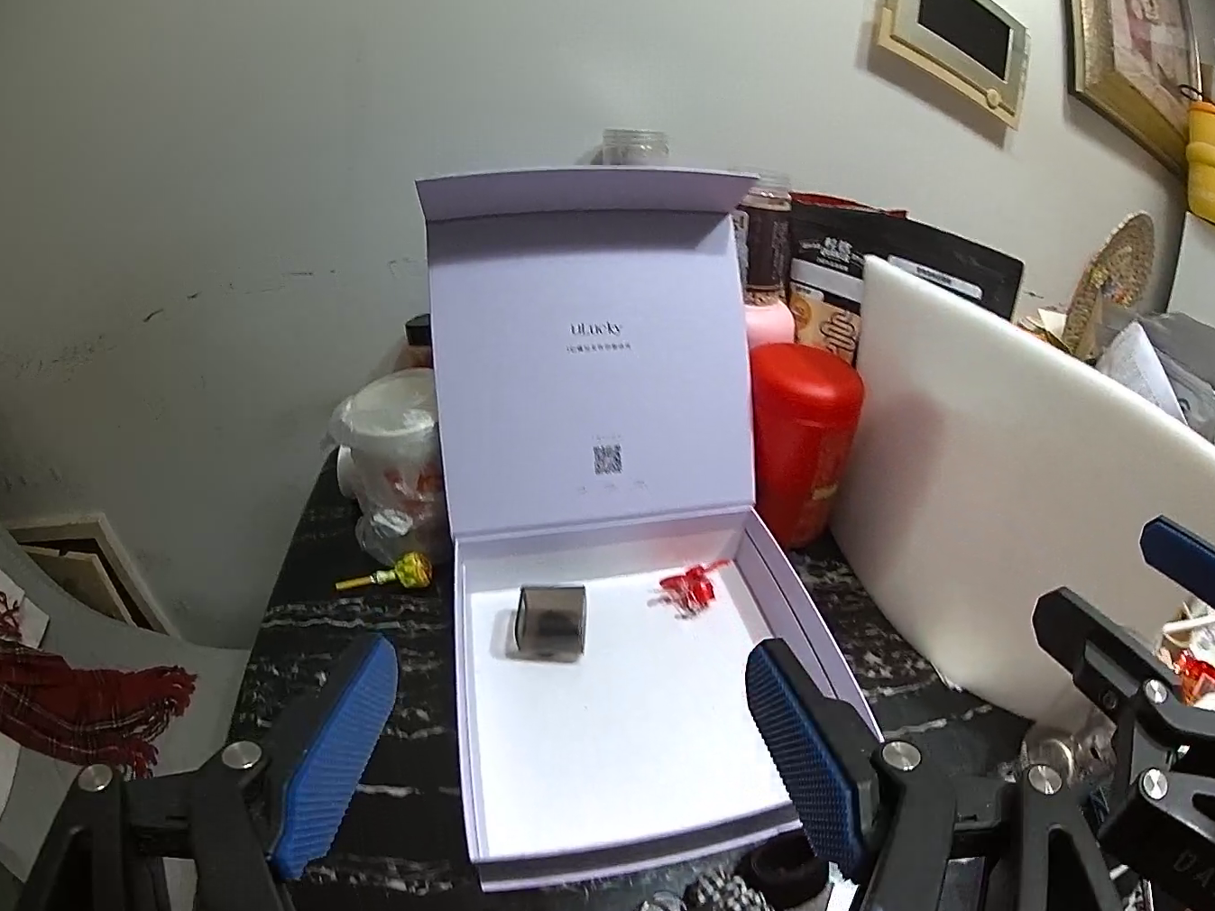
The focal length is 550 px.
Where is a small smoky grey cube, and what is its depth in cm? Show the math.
Location: (553, 621)
Edges: (545, 660), (549, 586)
Span in the image = sqrt((549 - 545)**2 + (660 - 586)**2) = 74 px
Real span ~ 5.0 cm
Distance = focal length * real span / span in the image = 550 * 5.0 / 74 = 37.2 cm
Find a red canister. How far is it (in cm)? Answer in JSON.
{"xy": [804, 435], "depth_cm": 37.2}
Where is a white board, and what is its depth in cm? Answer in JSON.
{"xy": [1011, 534], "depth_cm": 26.7}
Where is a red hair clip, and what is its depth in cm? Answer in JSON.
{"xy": [691, 590], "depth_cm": 38.9}
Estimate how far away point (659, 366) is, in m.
0.375
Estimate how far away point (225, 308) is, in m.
0.490
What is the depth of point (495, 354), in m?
0.362
